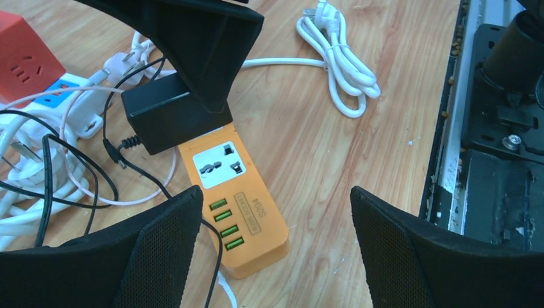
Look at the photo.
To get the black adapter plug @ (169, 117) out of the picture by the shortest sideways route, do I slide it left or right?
left
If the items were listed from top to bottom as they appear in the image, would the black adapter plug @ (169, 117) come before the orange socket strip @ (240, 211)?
yes
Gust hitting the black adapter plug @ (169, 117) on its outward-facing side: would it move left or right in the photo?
right
